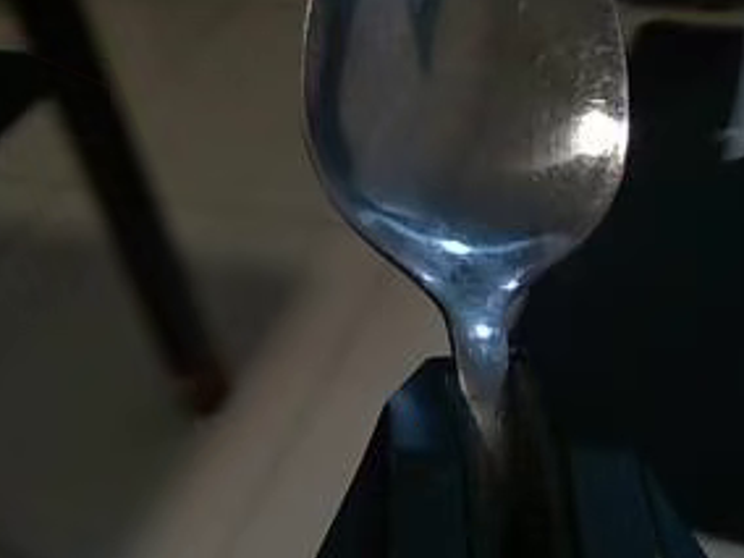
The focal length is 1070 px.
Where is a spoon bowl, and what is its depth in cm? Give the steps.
Position in the image: (462, 90)
Endpoints: (305, 110), (627, 110)
Apparent size = 627 − 305 = 322 px
Physical size ≈ 3.9 cm
Distance from the camera = focal length × physical size ÷ apparent size = 1070 × 3.9 ÷ 322 = 13.0 cm
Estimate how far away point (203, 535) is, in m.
0.981
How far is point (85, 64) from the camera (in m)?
0.864
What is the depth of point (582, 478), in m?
0.082
